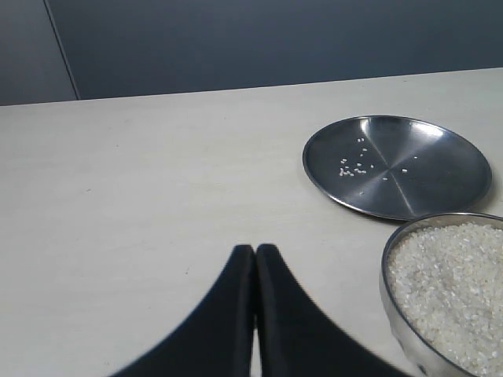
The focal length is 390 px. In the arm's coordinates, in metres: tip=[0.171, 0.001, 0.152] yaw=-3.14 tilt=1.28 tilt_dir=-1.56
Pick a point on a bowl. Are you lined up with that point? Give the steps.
Bowl: at (391, 301)
Where the gripper would land, going straight down: below the picture
Error right in the picture ≈ 0.082 m
Error up in the picture ≈ 0.065 m
Picture right, in the arm's axes = (cos(yaw), sin(yaw)) = (cos(-3.14), sin(-3.14)) = (-1.000, -0.002)
Picture up, in the arm's axes = (-sin(yaw), cos(yaw)) = (0.002, -1.000)
Move = error right × picture right + error up × picture up = 0.082 × (-1.000, -0.002) + 0.065 × (0.002, -1.000) = (-0.082, -0.065) m
Target = tip + move = (0.171, 0.001) + (-0.082, -0.065) = (0.089, -0.064) m
Length of the move = √((-0.082)² + (-0.065)²) = 0.105 m
Lined up (within 0.02 m)? 0.105 ≥ 0.02, so no
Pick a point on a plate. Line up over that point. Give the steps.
Plate: at (397, 165)
Where the gripper would land, going straight down: below the picture
Error right in the picture ≈ 0.166 m
Error up in the picture ≈ 0.292 m
Picture right, in the arm's axes = (cos(yaw), sin(yaw)) = (cos(-3.14), sin(-3.14)) = (-1.000, -0.002)
Picture up, in the arm's axes = (-sin(yaw), cos(yaw)) = (0.002, -1.000)
Move = error right × picture right + error up × picture up = 0.166 × (-1.000, -0.002) + 0.292 × (0.002, -1.000) = (-0.165, -0.292) m
Target = tip + move = (0.171, 0.001) + (-0.165, -0.292) = (0.006, -0.291) m
Length of the move = √((-0.165)² + (-0.292)²) = 0.335 m
Already lined up (within 0.02 m)? 0.335 ≥ 0.02, so no
